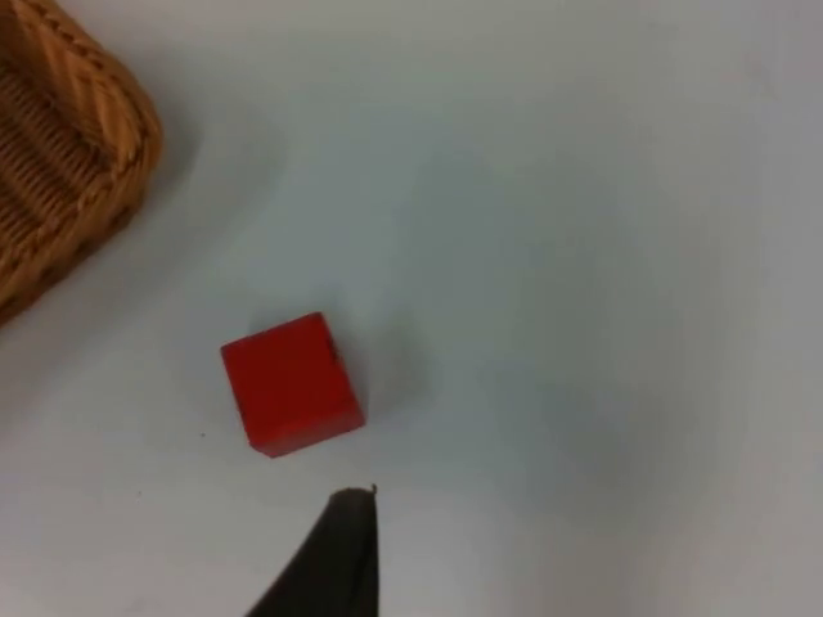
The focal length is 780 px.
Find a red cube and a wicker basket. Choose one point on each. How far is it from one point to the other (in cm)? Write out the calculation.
Red cube: pixel (296, 399), depth: about 34.1 cm
Wicker basket: pixel (81, 134), depth: about 43.1 cm
Difference across the image: about 18.8 cm
Depth difference = 43.1 - 34.1 = 9.0 cm
Distance = sqrt(difference across the image^2 + depth difference^2) = sqrt(18.8^2 + 9.0^2) = 20.8 cm
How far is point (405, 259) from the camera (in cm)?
41.2
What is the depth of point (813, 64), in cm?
43.7
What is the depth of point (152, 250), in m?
0.420
